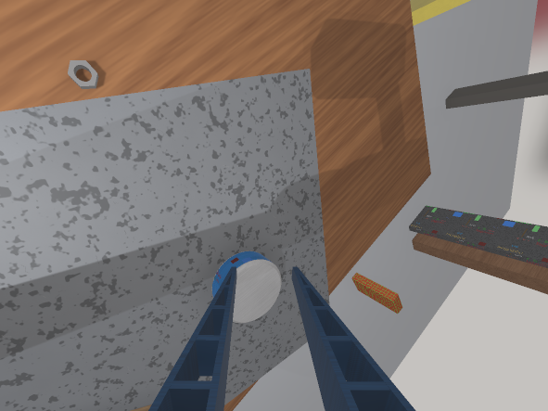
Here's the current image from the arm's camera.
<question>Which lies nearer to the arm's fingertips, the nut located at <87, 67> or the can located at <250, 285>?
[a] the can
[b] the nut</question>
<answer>[a] the can</answer>
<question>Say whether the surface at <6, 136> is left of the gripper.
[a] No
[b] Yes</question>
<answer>[b] Yes</answer>
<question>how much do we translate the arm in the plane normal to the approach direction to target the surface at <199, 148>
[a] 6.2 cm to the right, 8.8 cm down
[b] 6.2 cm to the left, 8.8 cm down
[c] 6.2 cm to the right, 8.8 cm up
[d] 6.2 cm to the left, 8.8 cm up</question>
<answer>[d] 6.2 cm to the left, 8.8 cm up</answer>
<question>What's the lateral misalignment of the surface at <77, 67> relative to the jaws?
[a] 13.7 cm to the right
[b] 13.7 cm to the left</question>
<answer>[b] 13.7 cm to the left</answer>
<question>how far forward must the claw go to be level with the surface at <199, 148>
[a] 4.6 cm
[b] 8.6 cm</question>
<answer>[b] 8.6 cm</answer>
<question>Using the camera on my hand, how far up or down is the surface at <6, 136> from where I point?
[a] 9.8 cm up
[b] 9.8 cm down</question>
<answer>[a] 9.8 cm up</answer>
